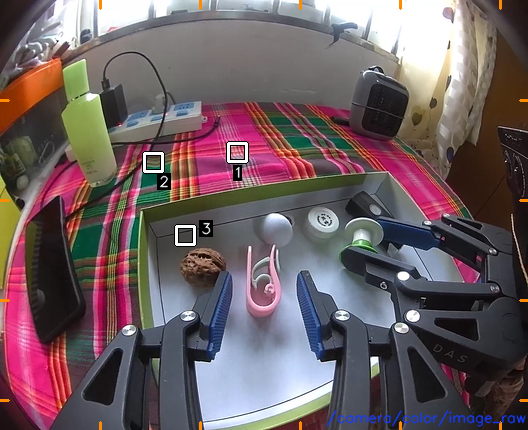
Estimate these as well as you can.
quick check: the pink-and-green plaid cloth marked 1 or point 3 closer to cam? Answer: Point 3.
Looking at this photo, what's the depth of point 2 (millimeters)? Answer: Approximately 214 mm.
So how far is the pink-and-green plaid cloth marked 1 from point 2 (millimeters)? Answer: Approximately 107 mm.
